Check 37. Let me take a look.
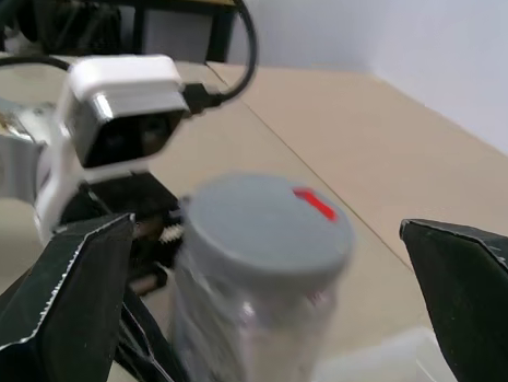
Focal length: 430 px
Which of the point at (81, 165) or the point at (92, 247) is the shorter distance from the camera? the point at (92, 247)
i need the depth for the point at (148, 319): 16.3 cm
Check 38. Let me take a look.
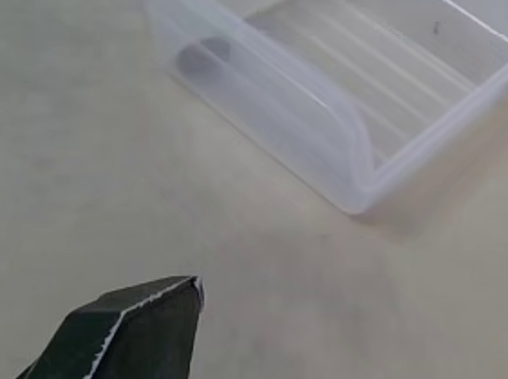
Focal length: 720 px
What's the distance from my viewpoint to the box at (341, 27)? 28.0 cm
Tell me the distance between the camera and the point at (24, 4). 27.5 cm
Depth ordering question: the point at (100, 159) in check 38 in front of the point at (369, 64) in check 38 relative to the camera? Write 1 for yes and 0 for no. 1
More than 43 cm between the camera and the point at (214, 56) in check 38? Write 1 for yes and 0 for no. 0
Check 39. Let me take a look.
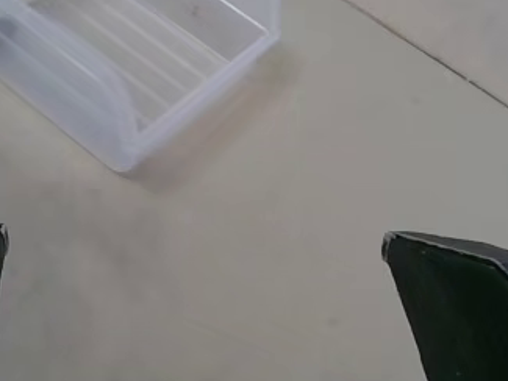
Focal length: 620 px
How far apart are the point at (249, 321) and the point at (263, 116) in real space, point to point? 10.0 cm
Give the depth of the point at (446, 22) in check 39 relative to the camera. 37.6 cm
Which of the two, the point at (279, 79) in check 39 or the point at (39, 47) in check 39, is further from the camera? the point at (279, 79) in check 39
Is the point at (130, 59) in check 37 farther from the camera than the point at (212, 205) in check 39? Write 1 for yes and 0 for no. 0
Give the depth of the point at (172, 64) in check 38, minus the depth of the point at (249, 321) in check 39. 5.4 cm
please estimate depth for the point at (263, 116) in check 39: 27.2 cm
